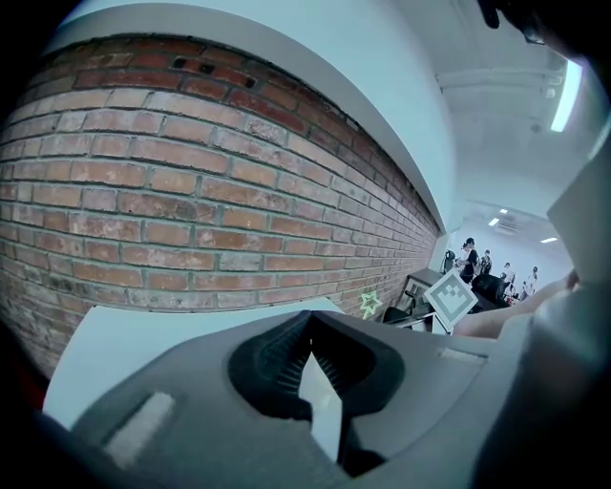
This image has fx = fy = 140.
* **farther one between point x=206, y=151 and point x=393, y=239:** point x=393, y=239
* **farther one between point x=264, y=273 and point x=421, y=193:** point x=421, y=193
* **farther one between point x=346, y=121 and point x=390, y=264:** point x=390, y=264
